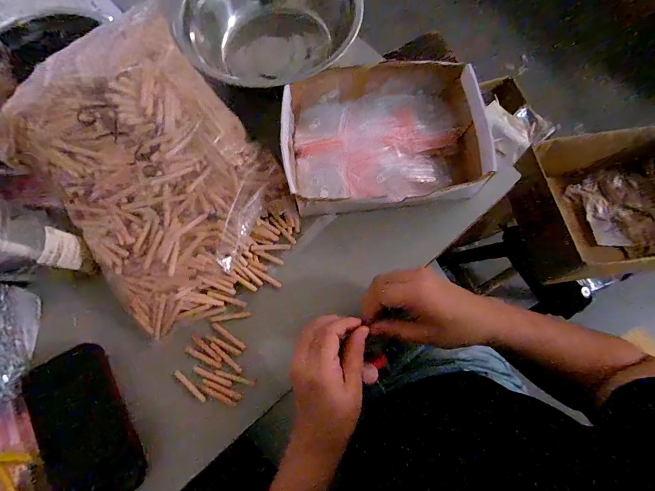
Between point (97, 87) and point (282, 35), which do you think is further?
point (282, 35)

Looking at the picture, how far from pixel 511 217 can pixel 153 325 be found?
731 mm

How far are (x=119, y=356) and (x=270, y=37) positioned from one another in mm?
526

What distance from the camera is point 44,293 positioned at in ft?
1.29

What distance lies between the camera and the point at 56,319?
1.313ft

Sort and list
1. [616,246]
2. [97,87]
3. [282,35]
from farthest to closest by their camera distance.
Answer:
[616,246], [282,35], [97,87]

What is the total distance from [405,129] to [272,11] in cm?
27.8

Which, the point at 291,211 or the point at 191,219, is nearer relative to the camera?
the point at 191,219

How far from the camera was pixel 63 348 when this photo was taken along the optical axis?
40.2cm

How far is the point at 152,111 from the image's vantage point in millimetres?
347

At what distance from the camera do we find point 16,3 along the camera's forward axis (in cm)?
52.1

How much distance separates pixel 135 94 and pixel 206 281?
219mm

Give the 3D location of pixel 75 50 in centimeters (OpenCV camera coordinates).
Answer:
(-27.3, -21.1, 34.5)

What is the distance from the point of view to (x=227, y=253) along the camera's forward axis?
0.39 metres

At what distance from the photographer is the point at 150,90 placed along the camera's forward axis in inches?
13.72

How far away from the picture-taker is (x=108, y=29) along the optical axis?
0.36 metres

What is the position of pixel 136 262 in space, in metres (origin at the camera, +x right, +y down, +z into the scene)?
(-0.216, 0.019, 0.360)

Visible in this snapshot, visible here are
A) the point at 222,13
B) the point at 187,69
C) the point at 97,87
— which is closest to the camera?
the point at 97,87

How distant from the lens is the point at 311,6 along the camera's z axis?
0.48 m

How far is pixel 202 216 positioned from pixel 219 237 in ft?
0.10

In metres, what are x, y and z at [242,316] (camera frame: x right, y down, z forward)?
(-0.104, 0.086, 0.389)

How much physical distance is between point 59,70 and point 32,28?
0.349ft

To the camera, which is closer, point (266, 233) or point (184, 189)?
point (184, 189)
